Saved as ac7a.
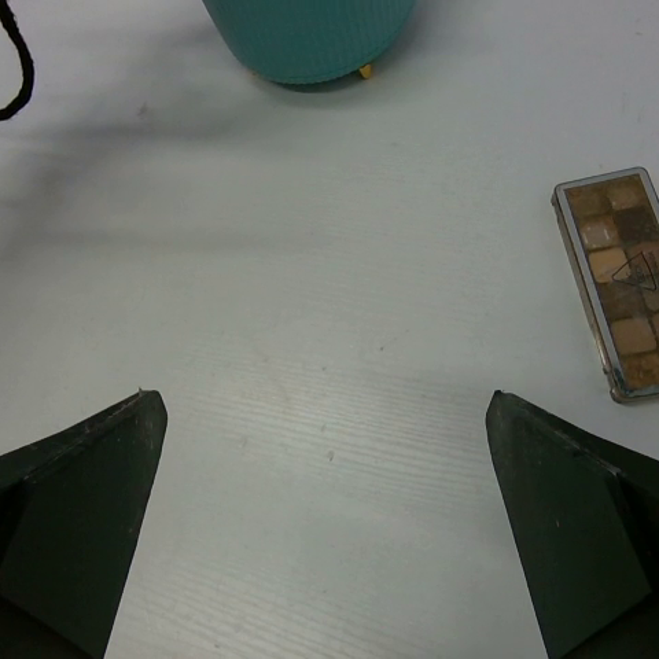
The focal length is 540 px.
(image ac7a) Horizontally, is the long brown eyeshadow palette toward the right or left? right
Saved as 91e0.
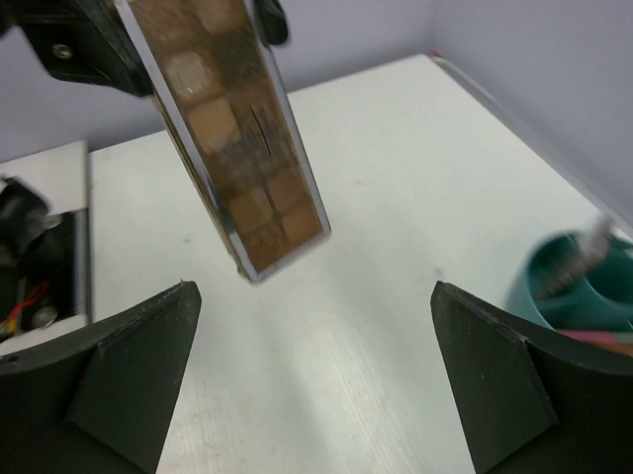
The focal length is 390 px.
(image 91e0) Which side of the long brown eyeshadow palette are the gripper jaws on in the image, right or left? right
